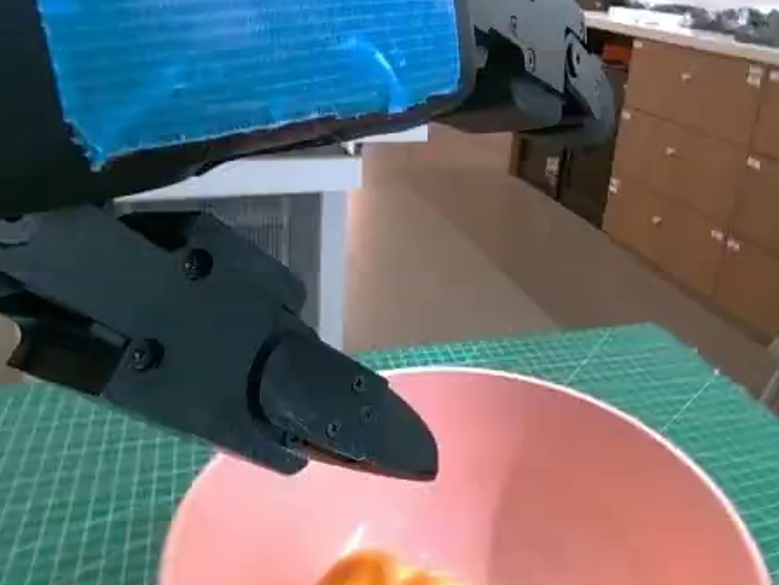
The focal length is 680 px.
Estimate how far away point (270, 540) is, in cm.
24.9
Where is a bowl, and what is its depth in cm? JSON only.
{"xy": [563, 509], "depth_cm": 29.8}
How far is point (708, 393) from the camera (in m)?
0.497
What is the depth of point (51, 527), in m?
0.325
